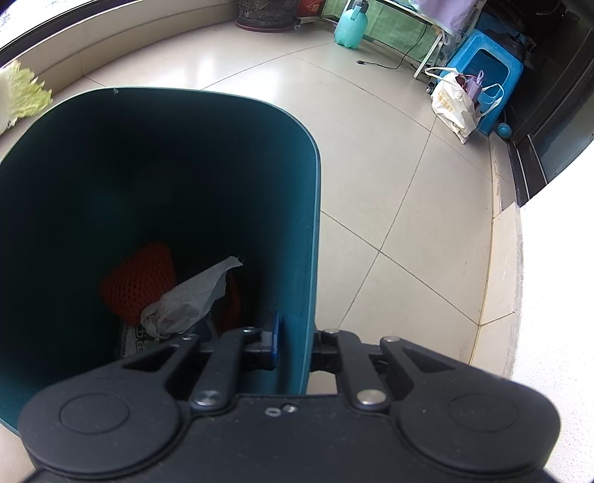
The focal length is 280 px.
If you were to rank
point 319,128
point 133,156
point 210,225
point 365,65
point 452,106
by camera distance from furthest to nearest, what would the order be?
point 365,65 → point 452,106 → point 319,128 → point 210,225 → point 133,156

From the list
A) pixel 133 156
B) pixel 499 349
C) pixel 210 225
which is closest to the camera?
pixel 133 156

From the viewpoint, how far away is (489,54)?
2.339 feet

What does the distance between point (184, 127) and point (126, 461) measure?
0.197 metres

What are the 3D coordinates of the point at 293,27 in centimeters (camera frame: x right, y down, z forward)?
(-0.8, -109.6, 100.5)

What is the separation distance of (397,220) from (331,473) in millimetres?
559

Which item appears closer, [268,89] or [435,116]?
[268,89]

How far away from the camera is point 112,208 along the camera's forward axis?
23.9 centimetres

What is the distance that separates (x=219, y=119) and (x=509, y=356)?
0.515 meters

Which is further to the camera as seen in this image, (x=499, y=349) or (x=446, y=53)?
(x=446, y=53)

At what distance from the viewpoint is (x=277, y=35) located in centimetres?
93.3

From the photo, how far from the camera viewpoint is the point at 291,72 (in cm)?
75.4

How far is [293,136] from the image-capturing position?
155 mm

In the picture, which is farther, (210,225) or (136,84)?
(136,84)

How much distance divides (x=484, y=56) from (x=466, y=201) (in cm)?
77.5

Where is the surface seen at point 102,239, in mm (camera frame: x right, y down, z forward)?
(-200, -14, 236)

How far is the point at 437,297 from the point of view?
475mm

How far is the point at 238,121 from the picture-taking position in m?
0.165

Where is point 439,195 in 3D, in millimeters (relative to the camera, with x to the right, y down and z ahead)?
(367, -147, 623)

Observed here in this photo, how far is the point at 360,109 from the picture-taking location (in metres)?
0.727

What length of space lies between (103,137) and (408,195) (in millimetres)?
595

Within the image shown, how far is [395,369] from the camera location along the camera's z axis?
0.241ft

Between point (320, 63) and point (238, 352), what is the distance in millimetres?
1061
